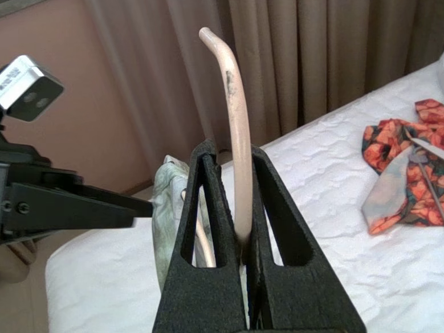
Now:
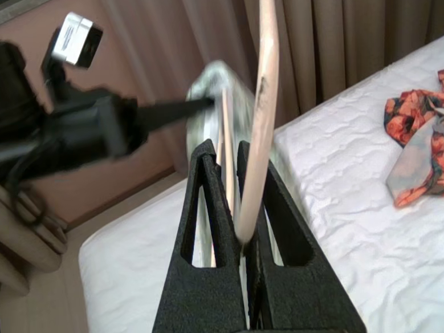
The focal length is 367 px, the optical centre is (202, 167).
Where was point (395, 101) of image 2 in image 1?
[374, 128]
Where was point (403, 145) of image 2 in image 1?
[380, 173]
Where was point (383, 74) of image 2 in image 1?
[363, 101]
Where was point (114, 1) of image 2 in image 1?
[102, 11]
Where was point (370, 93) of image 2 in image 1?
[349, 119]
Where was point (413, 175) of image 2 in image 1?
[388, 203]
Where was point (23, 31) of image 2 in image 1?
[4, 33]
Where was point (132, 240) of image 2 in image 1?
[102, 254]
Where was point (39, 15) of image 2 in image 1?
[22, 18]
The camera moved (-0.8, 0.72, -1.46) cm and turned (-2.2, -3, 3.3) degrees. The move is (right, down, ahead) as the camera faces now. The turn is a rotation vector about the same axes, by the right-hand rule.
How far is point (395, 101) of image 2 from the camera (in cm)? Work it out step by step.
In image 1: (374, 128)
Lens distortion: small
Corrected for the turn = (374, 128) rotated by (2.2, 3, -3.3) degrees = (396, 102)
Shift in x = 396 − 395 = 1 px, too small to triangulate
Estimated depth ≈ 104.4 cm
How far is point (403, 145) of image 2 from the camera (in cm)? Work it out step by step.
In image 1: (380, 173)
Lens distortion: small
Corrected for the turn = (380, 173) rotated by (2.2, 3, -3.3) degrees = (404, 148)
Shift in y = 148 − 145 = 3 px, too small to triangulate
Estimated depth ≈ 98.9 cm
